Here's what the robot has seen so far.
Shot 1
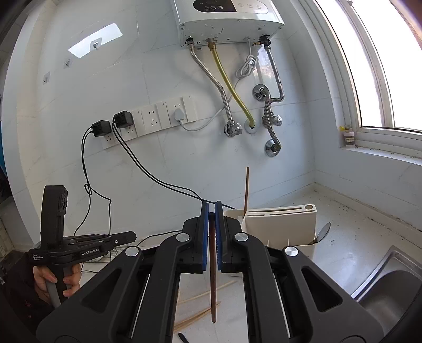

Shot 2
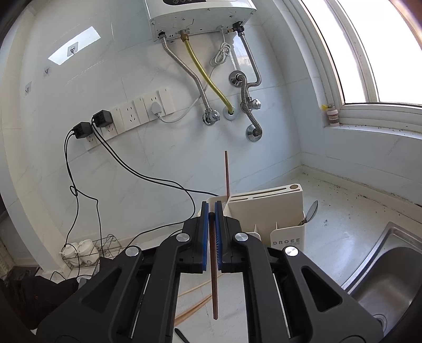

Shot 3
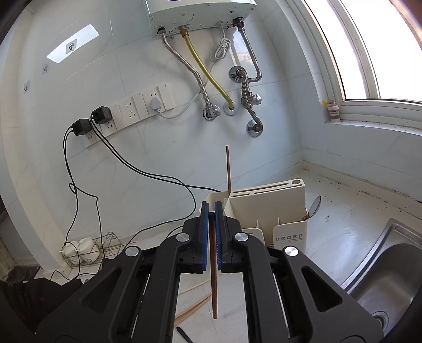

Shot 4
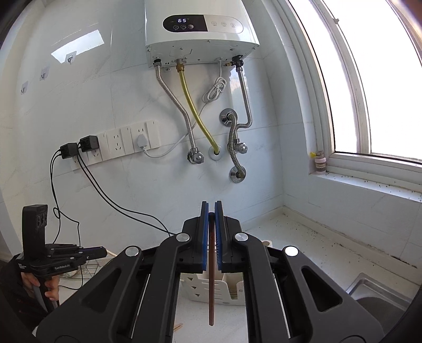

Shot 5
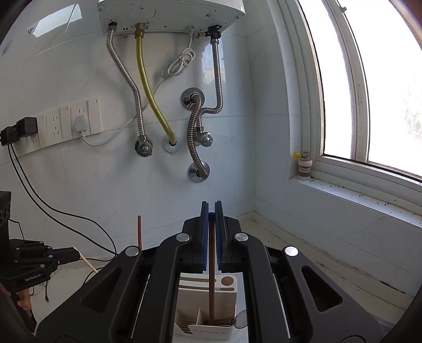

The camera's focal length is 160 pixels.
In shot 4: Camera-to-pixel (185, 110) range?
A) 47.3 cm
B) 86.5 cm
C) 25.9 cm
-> A
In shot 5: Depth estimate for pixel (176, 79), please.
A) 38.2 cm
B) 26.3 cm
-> A
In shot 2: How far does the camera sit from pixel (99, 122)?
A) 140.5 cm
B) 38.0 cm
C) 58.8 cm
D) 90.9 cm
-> B
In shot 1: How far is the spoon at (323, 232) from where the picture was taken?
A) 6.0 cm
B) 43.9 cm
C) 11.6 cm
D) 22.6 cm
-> D
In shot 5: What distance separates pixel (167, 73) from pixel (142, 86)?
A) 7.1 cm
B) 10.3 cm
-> A
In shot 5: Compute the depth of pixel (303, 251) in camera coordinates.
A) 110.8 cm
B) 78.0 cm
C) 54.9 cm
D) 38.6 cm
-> D
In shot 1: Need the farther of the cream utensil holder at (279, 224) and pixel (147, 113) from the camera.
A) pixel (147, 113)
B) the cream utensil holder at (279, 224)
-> A
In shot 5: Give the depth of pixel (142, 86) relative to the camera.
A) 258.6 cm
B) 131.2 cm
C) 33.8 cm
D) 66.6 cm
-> C
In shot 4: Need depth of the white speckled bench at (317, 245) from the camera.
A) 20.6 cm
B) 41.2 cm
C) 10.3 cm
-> B
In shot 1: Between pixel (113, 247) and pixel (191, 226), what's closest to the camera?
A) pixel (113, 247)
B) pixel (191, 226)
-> B
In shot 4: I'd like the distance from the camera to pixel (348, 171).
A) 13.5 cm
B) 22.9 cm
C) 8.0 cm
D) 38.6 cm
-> D
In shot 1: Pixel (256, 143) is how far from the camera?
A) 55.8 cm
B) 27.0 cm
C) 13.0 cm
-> A
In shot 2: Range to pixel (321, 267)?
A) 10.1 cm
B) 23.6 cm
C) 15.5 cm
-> B
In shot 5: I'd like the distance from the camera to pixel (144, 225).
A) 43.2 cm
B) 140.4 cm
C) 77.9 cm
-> A
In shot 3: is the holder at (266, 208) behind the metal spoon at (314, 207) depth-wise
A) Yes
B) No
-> A
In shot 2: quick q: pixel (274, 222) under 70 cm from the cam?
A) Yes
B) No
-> A
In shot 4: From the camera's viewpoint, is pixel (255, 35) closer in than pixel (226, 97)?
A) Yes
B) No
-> A
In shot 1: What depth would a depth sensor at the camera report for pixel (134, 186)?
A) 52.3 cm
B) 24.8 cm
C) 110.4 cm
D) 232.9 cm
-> A
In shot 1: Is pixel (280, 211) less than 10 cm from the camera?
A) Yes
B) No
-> B
